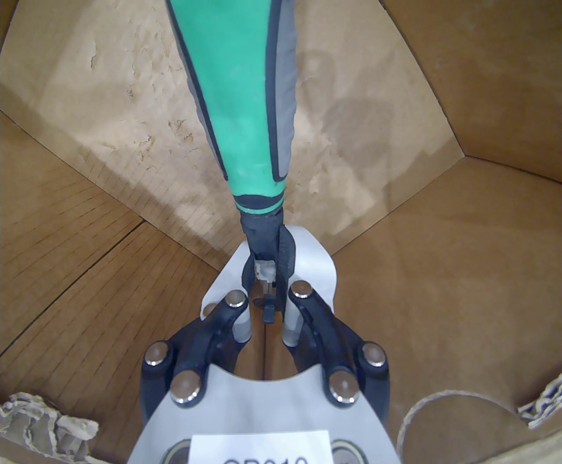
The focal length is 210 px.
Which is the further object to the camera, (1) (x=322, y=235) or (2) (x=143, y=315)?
(1) (x=322, y=235)

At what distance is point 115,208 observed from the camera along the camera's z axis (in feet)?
0.537

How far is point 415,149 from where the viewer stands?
15.9cm

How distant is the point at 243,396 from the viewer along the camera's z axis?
6.2 centimetres

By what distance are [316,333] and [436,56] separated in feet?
0.522

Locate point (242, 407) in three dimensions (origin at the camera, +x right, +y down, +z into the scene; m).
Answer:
(-0.009, 0.052, 0.060)

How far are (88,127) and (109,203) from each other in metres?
0.057

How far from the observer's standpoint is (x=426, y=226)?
151 millimetres

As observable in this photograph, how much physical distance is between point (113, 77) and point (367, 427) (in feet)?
0.715

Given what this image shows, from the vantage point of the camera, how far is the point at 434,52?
108mm

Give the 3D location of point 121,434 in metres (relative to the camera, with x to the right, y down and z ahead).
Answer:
(-0.068, 0.093, 0.088)

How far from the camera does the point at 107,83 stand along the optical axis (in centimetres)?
13.3

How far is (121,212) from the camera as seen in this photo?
165 mm

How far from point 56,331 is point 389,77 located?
0.240 meters

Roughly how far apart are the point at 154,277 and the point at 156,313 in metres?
0.027

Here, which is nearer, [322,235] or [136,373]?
[136,373]

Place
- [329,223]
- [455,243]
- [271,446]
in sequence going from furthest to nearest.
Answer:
[329,223] > [455,243] > [271,446]

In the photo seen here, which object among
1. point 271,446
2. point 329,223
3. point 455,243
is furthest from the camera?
point 329,223

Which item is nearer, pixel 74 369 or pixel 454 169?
pixel 74 369

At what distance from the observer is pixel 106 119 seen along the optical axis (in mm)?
144

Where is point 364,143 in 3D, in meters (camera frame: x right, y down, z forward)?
(0.069, -0.064, 0.157)

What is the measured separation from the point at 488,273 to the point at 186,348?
14.8 centimetres

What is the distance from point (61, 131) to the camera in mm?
143
